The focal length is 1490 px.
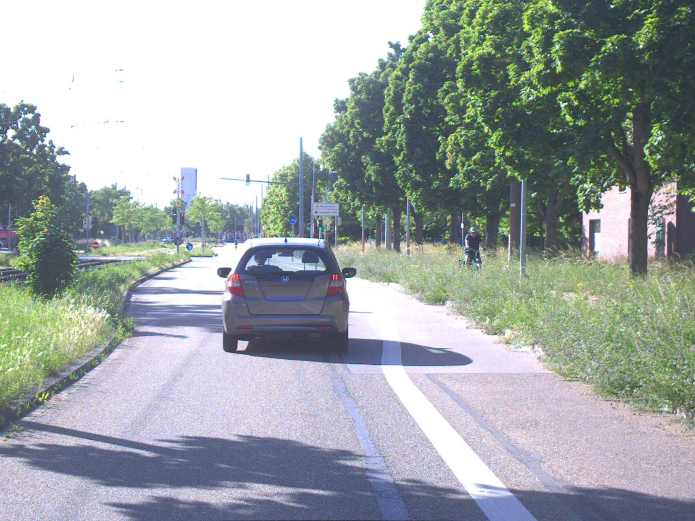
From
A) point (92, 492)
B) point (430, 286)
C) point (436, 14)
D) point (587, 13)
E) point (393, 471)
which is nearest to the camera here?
point (92, 492)

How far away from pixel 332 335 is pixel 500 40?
18.0m

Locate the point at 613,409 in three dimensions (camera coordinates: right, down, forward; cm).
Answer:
(237, 131, 1326)

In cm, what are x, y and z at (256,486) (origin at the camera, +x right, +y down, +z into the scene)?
(-54, 135, 891)

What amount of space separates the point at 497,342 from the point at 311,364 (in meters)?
4.45

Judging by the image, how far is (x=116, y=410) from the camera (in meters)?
12.8

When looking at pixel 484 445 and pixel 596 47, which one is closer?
pixel 484 445

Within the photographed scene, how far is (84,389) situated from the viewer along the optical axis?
47.5 feet

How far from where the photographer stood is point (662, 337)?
13.0 metres

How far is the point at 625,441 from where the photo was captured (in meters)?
11.1

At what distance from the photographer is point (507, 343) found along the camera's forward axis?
21231 millimetres

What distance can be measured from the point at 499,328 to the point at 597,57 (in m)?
4.86

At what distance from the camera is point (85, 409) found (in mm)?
12770

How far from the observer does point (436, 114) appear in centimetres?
5999

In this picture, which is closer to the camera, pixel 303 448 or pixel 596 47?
pixel 303 448

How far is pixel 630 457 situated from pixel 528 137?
2702 centimetres

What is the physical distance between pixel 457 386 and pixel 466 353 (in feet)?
14.2

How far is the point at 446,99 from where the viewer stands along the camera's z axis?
193 ft

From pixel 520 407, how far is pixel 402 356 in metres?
5.72

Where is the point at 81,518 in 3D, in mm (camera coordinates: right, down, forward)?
(-1420, 1370, 7933)

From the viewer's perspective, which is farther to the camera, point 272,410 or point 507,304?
point 507,304

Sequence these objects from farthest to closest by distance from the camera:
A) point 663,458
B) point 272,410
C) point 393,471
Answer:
1. point 272,410
2. point 663,458
3. point 393,471

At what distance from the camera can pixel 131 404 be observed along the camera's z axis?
43.4 ft
